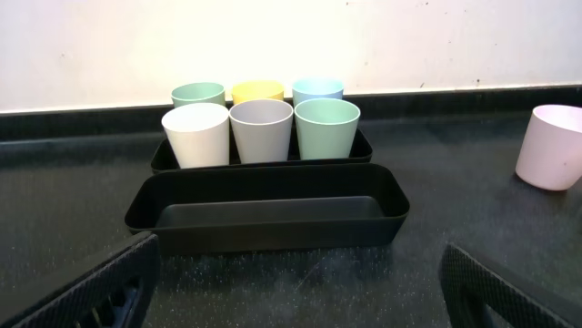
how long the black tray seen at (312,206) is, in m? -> approx. 0.270 metres
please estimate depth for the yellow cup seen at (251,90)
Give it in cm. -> approx. 44.3 centimetres
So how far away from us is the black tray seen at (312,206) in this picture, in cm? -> approx. 34.2 centimetres
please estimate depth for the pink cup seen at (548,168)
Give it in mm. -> approx. 345 millimetres
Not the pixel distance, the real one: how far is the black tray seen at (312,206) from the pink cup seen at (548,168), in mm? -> approx. 284 millimetres
